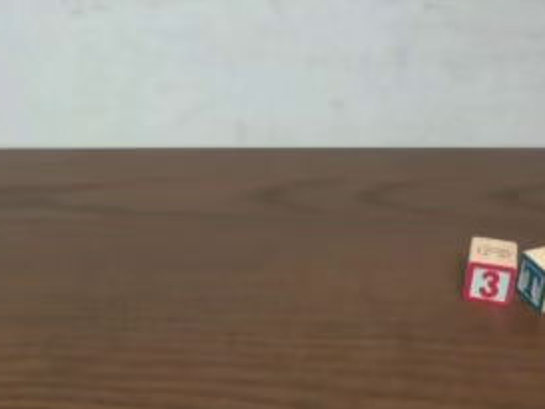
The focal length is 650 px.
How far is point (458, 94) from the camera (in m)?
0.594
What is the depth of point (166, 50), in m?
0.568
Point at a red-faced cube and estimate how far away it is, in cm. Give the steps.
Pixel: (494, 254)
Edge pixels: (487, 302), (496, 239)
Size in the image = √((496 − 487)² + (302 − 239)²) = 64 px
Real size ≈ 4.1 cm
Distance from the camera = focal length × real size ÷ size in the image = 650 × 4.1 ÷ 64 = 41.6 cm
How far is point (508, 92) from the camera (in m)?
0.594
